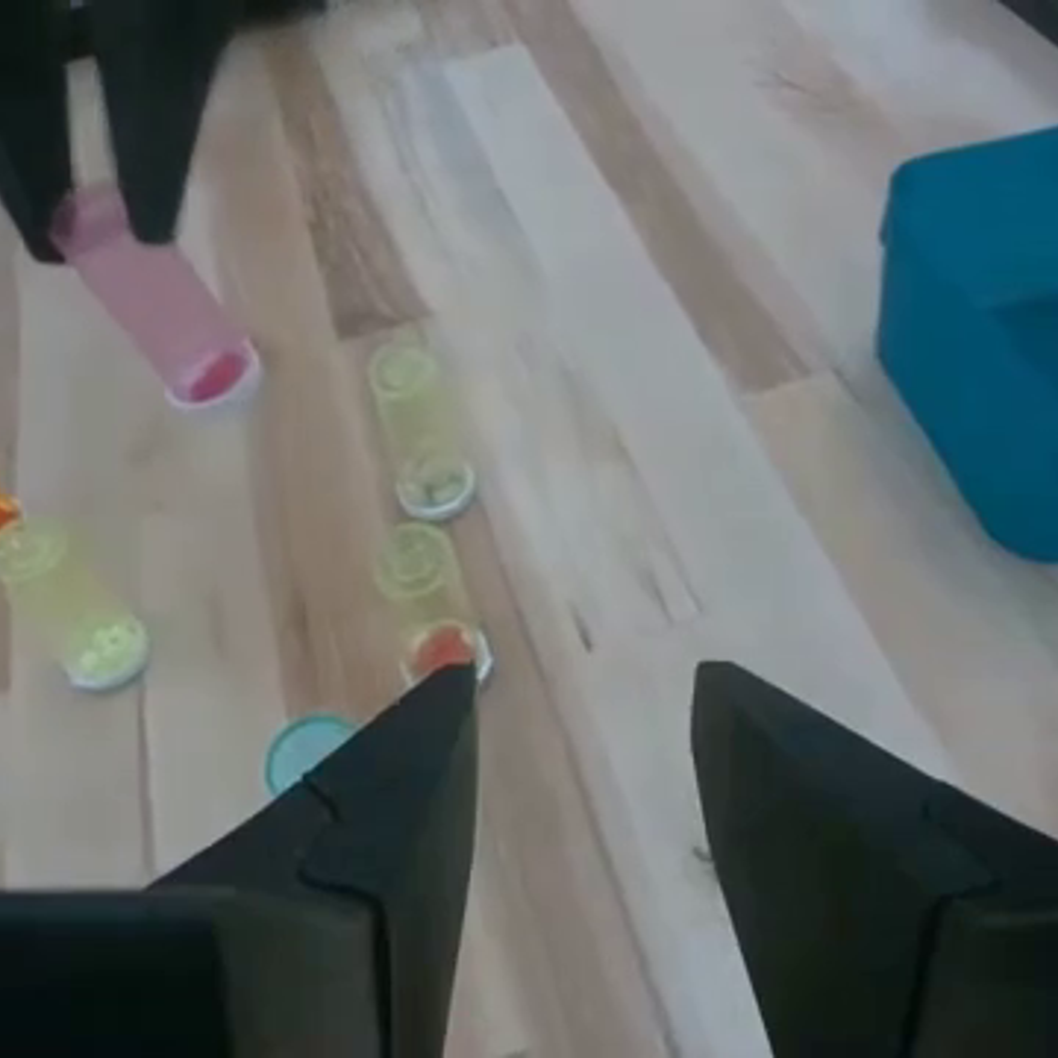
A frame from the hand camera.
Question: Depth estimate for the pink bottle near <145, 280>, please. (Unit: cm) Round it. Just the number.
Answer: 23

Question: Give me the longest visible dimension of the pink bottle near <145, 280>. (Unit: cm) Round it. Just the number.
Answer: 7

Question: How wide is the pink bottle near <145, 280> where the fingers would close on it? (Unit: cm) Round it. Just the number.
Answer: 2

Question: Would a 6 centimetres slot accommodate the pale yellow bottle near <66, 606> widthwise?
Answer: Yes.

